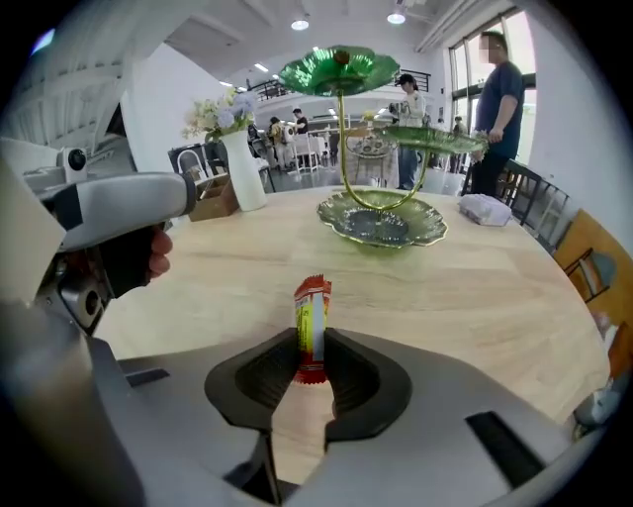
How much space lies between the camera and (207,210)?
43.8 centimetres

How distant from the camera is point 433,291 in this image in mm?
170

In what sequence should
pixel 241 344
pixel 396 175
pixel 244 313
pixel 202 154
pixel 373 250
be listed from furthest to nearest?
1. pixel 202 154
2. pixel 396 175
3. pixel 373 250
4. pixel 244 313
5. pixel 241 344

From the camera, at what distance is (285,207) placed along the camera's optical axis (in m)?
0.44

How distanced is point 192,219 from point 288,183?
2.49 m

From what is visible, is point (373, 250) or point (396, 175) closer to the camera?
point (373, 250)

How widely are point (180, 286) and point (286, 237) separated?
0.764ft

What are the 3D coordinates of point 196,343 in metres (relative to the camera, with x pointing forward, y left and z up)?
(0.146, 0.151, -0.114)

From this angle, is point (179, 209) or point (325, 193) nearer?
point (179, 209)

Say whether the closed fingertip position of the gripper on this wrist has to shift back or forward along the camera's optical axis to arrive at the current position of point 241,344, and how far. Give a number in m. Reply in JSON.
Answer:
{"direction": "forward", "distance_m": 0.042}

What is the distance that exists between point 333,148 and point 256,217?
11.478 ft

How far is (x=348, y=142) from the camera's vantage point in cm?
134.0

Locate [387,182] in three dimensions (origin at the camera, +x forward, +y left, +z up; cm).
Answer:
(160.4, -88.4, 86.8)

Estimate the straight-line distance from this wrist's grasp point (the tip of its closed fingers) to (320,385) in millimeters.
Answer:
71

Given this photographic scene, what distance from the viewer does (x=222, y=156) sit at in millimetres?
1410

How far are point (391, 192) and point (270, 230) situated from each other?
315mm

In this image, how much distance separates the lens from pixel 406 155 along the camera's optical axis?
1.49 m

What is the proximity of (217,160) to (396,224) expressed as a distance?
2.02 metres

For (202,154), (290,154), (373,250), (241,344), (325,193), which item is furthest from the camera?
(290,154)

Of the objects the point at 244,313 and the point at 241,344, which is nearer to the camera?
the point at 241,344

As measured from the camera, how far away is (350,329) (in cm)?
15.3

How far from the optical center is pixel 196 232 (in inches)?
15.58

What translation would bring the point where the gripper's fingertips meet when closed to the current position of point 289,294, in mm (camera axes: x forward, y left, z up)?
(91, 27, -1)

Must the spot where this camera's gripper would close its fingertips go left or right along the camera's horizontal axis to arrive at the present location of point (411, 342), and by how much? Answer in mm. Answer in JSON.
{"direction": "right", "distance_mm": 111}

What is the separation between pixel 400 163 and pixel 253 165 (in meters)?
1.88

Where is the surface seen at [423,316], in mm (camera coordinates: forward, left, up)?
(148, -131, -74)

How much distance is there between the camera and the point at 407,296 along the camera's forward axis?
17.3 centimetres
